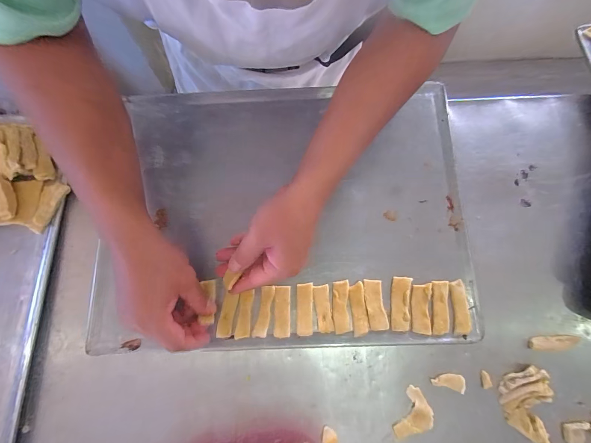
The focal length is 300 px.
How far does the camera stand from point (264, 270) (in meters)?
0.300

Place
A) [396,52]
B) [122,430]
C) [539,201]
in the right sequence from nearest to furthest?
[396,52], [122,430], [539,201]

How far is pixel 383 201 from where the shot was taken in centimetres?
37.8

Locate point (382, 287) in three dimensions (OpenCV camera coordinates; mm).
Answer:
(103, 78, 353)

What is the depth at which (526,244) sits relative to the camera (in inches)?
14.43

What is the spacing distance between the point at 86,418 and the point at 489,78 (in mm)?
1743

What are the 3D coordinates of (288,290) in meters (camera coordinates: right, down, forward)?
(-0.008, 0.081, 0.351)

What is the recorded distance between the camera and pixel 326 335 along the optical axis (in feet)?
1.125

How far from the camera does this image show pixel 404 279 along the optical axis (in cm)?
35.2

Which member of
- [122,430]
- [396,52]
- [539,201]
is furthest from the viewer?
[539,201]

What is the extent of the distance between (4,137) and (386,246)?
48.6cm

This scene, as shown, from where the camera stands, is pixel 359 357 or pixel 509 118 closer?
pixel 359 357

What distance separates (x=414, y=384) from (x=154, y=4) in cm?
45.3

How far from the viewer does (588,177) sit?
38.4 cm

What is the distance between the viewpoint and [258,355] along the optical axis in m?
0.347

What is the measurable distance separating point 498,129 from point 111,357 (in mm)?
561

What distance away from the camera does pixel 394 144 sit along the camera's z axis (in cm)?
39.5

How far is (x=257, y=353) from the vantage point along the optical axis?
13.72 inches

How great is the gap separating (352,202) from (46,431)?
437mm

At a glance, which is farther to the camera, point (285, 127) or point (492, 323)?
point (285, 127)

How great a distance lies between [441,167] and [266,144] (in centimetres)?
23.0

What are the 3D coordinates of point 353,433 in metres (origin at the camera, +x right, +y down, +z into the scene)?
(0.062, 0.230, 0.325)

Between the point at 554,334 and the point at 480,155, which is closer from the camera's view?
the point at 554,334
